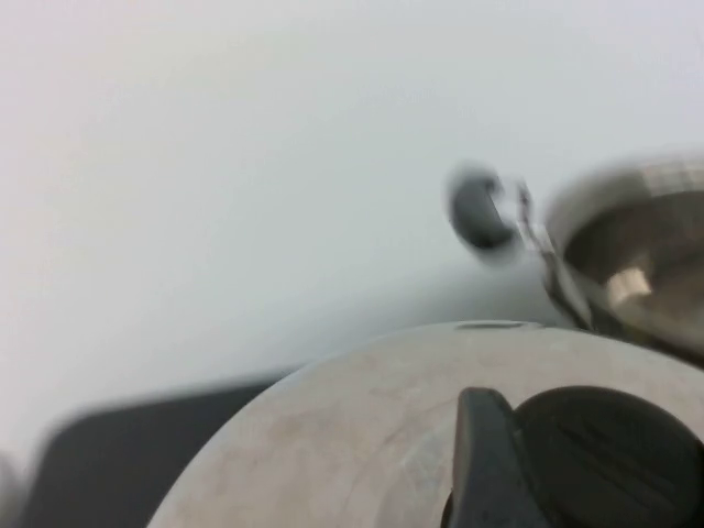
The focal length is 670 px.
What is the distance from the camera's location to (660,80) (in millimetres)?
462

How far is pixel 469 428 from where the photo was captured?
0.10 m

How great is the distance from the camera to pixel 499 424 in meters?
0.10

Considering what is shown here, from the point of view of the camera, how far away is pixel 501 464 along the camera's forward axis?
0.09 meters

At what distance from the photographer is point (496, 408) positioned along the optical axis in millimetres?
101

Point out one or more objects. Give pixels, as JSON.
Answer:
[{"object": "black knob", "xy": [611, 458]}]

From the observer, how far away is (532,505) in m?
0.08

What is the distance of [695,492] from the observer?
0.342 ft

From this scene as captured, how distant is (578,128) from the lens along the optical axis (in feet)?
1.53
